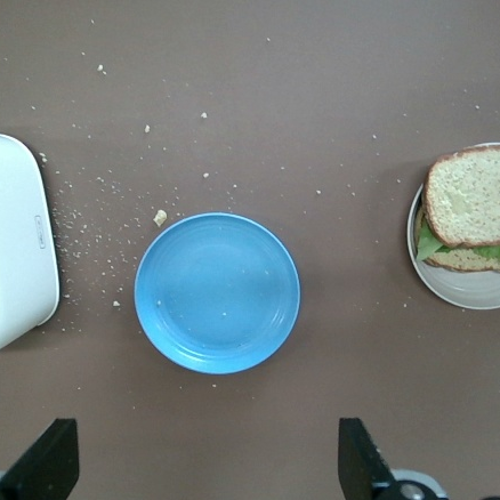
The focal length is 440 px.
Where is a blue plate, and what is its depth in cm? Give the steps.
Position in the image: (216, 292)
Edges: (134, 293), (300, 293)
Size in pixels = 300 - 134 = 166 px
True size: about 19.9 cm
Distance = focal length * true size / size in pixels = 440 * 19.9 / 166 = 52.7 cm
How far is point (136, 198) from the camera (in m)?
0.532
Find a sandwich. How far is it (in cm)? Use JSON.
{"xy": [496, 194], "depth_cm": 47.7}
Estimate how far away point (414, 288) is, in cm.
55.6
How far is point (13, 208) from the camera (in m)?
0.440
